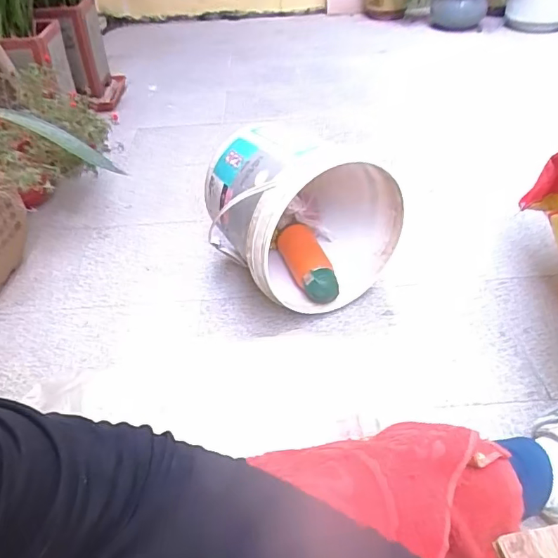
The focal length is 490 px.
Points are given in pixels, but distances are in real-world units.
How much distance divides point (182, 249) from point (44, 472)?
0.97 metres

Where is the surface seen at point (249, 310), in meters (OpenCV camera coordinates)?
(-0.059, 0.065, 1.001)

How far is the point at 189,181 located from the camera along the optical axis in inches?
56.34

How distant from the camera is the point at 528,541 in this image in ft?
1.08

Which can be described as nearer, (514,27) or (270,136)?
(270,136)

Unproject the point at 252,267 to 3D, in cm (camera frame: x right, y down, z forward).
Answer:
(-4.6, -2.0, 86.3)

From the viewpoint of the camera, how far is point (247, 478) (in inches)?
10.79

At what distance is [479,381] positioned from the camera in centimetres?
84.1

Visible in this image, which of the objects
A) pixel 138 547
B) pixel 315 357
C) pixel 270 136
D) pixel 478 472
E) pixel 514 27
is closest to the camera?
pixel 138 547

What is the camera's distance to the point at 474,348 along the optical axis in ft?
2.93

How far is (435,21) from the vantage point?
2457 mm

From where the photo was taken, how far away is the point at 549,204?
963 millimetres

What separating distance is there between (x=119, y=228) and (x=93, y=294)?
0.24 metres

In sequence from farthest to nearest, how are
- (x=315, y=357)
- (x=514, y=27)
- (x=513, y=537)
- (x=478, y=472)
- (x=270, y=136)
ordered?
(x=514, y=27)
(x=270, y=136)
(x=315, y=357)
(x=478, y=472)
(x=513, y=537)

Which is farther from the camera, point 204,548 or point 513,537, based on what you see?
point 513,537

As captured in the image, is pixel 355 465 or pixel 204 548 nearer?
pixel 204 548

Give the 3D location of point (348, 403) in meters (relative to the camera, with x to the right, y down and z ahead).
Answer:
(0.113, 0.203, 0.803)

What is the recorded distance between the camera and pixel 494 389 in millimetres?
831

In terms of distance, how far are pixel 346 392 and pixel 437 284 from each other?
348 millimetres

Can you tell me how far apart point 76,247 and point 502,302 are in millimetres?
976

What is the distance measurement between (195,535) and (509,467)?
1.419 feet

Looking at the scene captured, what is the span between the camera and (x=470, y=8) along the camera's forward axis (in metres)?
2.34

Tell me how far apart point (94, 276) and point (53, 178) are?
25.4 centimetres
